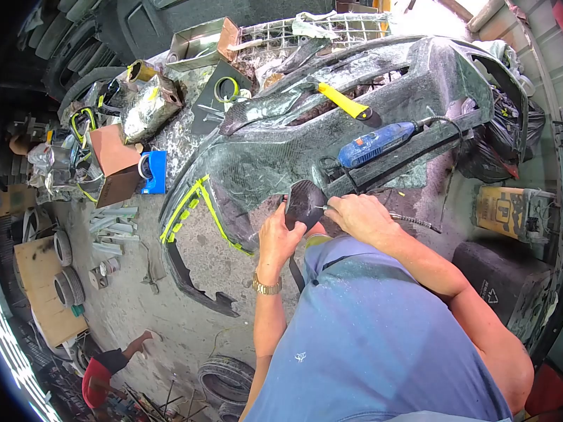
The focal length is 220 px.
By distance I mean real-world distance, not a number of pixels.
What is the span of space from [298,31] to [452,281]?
2.690 feet

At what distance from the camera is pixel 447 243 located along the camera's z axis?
1246 mm

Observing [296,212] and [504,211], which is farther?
[504,211]

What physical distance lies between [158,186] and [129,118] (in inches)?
12.03

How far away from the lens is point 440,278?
28.5 centimetres

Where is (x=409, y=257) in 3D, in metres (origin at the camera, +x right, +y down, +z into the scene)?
(0.207, 0.078, 0.302)

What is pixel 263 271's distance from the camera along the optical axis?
1.262 ft

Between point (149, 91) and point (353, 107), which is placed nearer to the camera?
point (353, 107)

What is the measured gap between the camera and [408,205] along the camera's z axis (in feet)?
4.190

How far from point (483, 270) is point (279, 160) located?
52.21 inches

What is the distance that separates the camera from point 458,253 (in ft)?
3.868

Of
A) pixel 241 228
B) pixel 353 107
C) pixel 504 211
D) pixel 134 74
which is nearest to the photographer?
pixel 353 107

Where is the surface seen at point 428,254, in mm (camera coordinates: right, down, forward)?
(246, 74, 297)

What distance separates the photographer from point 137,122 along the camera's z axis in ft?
2.068

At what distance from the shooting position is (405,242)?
30.7 centimetres

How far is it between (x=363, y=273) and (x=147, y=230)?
6.645 ft

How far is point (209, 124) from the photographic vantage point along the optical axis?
2.147 feet

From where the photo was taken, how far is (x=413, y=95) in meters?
0.372

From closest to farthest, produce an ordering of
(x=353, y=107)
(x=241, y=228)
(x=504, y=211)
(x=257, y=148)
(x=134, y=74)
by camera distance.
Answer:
(x=353, y=107) < (x=257, y=148) < (x=241, y=228) < (x=134, y=74) < (x=504, y=211)

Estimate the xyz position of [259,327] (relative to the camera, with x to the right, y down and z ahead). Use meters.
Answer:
(-0.049, 0.231, 0.384)

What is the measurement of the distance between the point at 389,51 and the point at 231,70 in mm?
467

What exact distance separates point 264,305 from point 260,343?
0.296ft

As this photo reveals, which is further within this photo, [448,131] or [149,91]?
[149,91]
